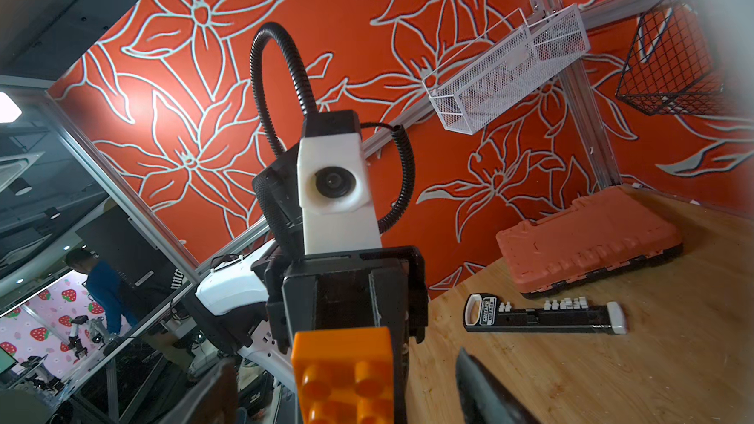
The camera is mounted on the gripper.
What's the depth of the orange lego brick at pixel x=343, y=359 in this frame? Answer in a sentence. Answer: I'd say 92 mm.
Is the orange lego brick at pixel x=343, y=359 higher or lower than the gripper's aim point in the wrist camera, and by what distance? Answer in a sentence. Answer: Go 6 mm up.
How far do the fingertips need to slide left or right to match up with the orange lego brick at pixel x=343, y=359? Tell me briefly. Answer: 2 mm to the left.
